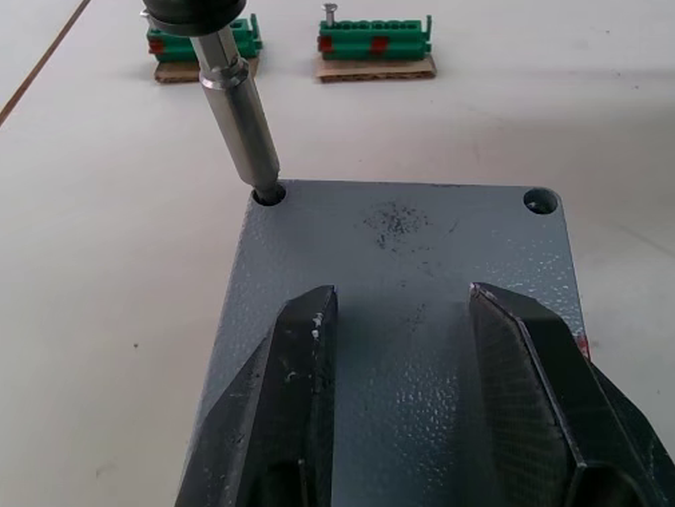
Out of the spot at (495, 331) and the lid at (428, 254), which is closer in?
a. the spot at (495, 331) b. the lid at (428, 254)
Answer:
a.
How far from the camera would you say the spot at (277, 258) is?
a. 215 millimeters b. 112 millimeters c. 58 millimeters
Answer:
b.
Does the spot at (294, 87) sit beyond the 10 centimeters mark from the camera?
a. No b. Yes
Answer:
b.
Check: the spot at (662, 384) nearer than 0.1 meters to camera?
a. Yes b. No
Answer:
b.
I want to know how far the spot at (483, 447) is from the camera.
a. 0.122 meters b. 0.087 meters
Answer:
b.
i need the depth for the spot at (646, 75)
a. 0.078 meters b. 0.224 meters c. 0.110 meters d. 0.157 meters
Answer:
b.
